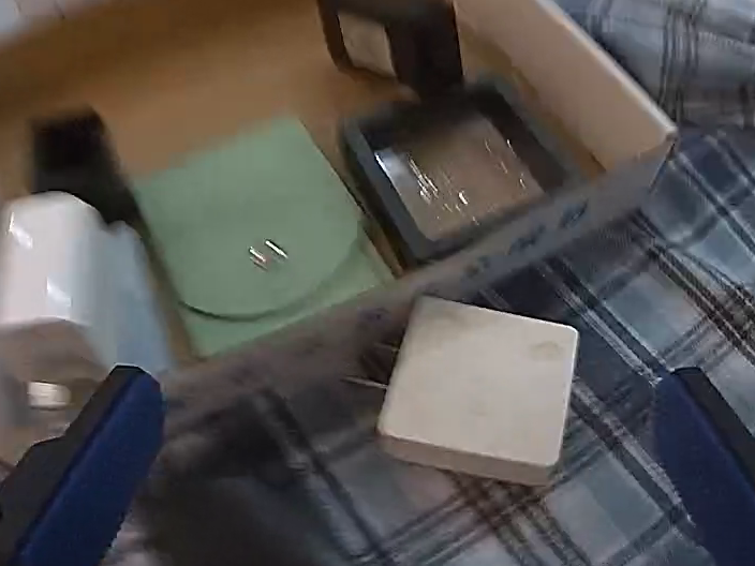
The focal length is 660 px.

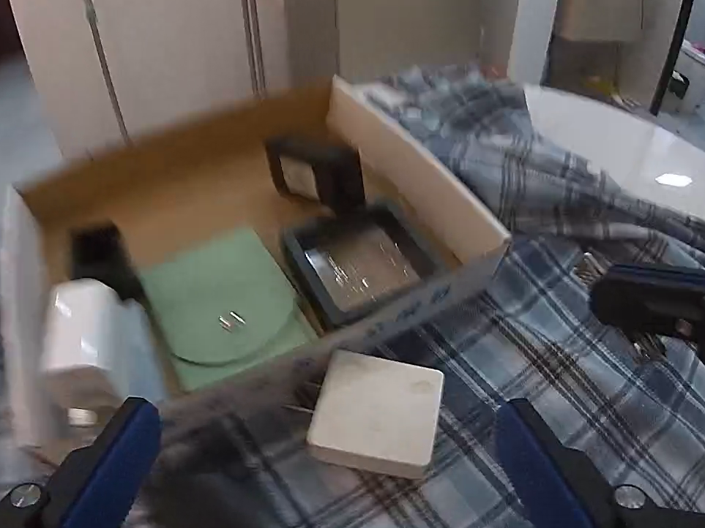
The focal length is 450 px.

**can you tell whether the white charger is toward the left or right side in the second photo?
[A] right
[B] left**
[B] left

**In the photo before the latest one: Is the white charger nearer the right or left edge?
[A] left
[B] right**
[A] left

